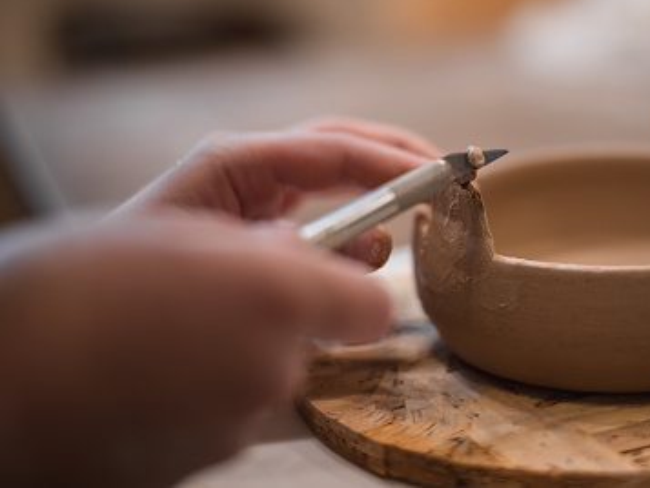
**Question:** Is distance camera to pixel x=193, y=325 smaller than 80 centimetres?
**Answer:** yes

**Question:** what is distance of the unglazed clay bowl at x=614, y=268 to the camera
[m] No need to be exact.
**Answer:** 0.46 metres

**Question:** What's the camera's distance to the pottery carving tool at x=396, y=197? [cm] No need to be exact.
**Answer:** 47 centimetres

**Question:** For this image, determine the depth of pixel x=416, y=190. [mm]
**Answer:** 473 millimetres

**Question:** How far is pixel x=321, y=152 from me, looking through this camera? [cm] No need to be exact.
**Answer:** 54 centimetres

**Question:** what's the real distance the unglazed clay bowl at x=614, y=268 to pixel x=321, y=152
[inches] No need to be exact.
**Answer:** 5 inches

